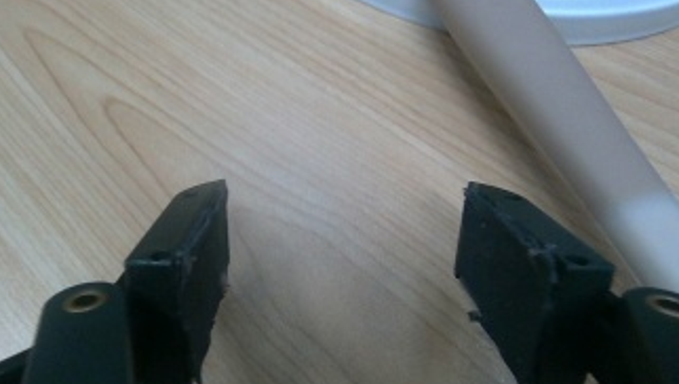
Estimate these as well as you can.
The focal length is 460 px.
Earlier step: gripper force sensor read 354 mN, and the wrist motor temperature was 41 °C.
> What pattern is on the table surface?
light wood grain
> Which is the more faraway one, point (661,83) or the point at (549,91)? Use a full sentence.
Comparing point (661,83) with the point at (549,91), the object at greater depth is point (661,83).
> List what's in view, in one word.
gripper, bar, table, rim
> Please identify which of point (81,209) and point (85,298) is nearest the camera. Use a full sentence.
Of point (81,209) and point (85,298), the one in front from the camera's view is point (85,298).
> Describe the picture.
Two dark gripper fingers are open above a wooden surface, with a smooth beige-grey bar on the right and the edge of a pale rounded object at the top.
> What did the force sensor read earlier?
354 mN
